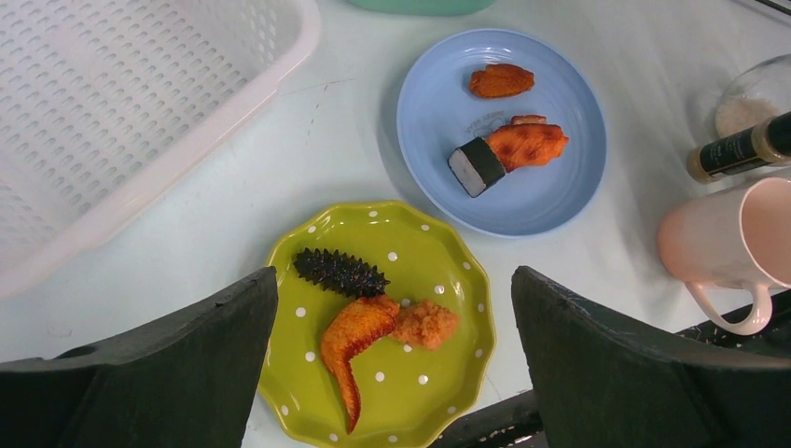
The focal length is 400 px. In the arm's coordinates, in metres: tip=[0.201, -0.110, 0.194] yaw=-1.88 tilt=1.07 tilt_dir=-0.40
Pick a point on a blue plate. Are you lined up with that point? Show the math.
Blue plate: at (539, 196)
Spot straight below the gripper: (364, 290)
Offset right in the image ~ 0.163 m
Offset up in the image ~ 0.086 m
Image right, in the arm's axes = (cos(yaw), sin(yaw)) = (cos(-1.88), sin(-1.88)) = (-0.304, -0.953)
Image up, in the arm's axes = (-sin(yaw), cos(yaw)) = (0.953, -0.304)
Move = offset right * image right + offset up * image up = 0.163 * (-0.304, -0.953) + 0.086 * (0.953, -0.304) = (0.032, -0.181) m
Goal = tip + move = (0.201, -0.110) + (0.032, -0.181) = (0.233, -0.291) m
Length of the move = sqrt(0.032**2 + (-0.181)**2) = 0.184 m
Lined up (within 0.02 m)? 0.184 >= 0.02, so no
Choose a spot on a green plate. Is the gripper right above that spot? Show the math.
Green plate: at (380, 231)
Spot straight below the gripper: (364, 290)
Offset right in the image ~ 0.014 m
Offset up in the image ~ 0.049 m
Image right, in the arm's axes = (cos(yaw), sin(yaw)) = (cos(-1.88), sin(-1.88)) = (-0.304, -0.953)
Image up, in the arm's axes = (-sin(yaw), cos(yaw)) = (0.953, -0.304)
Move = offset right * image right + offset up * image up = 0.014 * (-0.304, -0.953) + 0.049 * (0.953, -0.304) = (0.042, -0.028) m
Goal = tip + move = (0.201, -0.110) + (0.042, -0.028) = (0.243, -0.138) m
Length of the move = sqrt(0.042**2 + (-0.028)**2) = 0.050 m
Lined up (within 0.02 m)? 0.050 >= 0.02, so no
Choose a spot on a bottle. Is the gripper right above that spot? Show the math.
Bottle: at (756, 148)
Spot straight below the gripper: (364, 290)
Offset right in the image ~ 0.339 m
Offset up in the image ~ 0.120 m
Image right, in the arm's axes = (cos(yaw), sin(yaw)) = (cos(-1.88), sin(-1.88)) = (-0.304, -0.953)
Image up, in the arm's axes = (-sin(yaw), cos(yaw)) = (0.953, -0.304)
Move = offset right * image right + offset up * image up = 0.339 * (-0.304, -0.953) + 0.120 * (0.953, -0.304) = (0.011, -0.360) m
Goal = tip + move = (0.201, -0.110) + (0.011, -0.360) = (0.212, -0.470) m
Length of the move = sqrt(0.011**2 + (-0.360)**2) = 0.360 m
Lined up (within 0.02 m)? 0.360 >= 0.02, so no
